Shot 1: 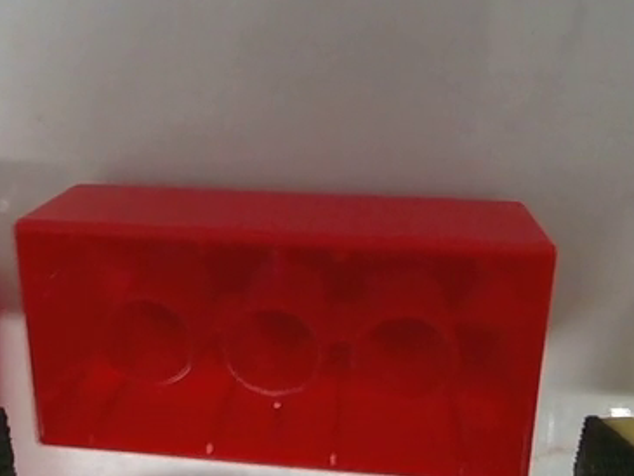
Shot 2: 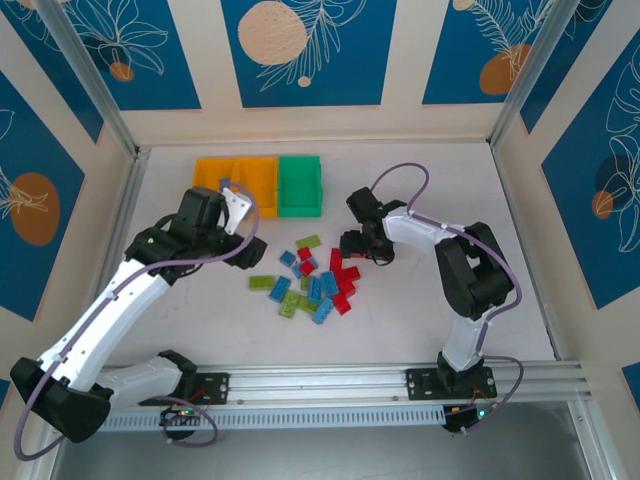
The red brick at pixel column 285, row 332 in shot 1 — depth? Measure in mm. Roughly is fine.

88

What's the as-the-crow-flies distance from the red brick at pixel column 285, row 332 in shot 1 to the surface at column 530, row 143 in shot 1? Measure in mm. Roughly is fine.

43

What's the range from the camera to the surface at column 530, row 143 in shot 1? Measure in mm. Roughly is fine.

95

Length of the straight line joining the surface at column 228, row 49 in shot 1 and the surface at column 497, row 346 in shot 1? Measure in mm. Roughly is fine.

54

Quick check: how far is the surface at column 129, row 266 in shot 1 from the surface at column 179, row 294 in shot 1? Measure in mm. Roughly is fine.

7

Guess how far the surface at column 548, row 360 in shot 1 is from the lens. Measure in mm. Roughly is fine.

106

